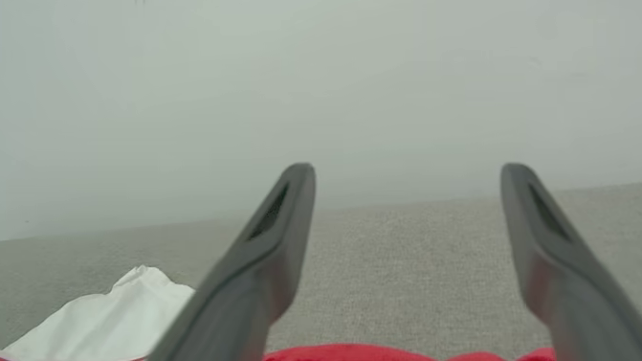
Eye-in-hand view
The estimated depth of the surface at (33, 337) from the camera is 430 millimetres.
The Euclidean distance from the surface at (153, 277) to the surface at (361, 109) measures 329 millimetres.
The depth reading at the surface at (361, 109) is 645 millimetres.
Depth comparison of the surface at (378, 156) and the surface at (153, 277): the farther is the surface at (378, 156).
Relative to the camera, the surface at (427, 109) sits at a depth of 619 millimetres.
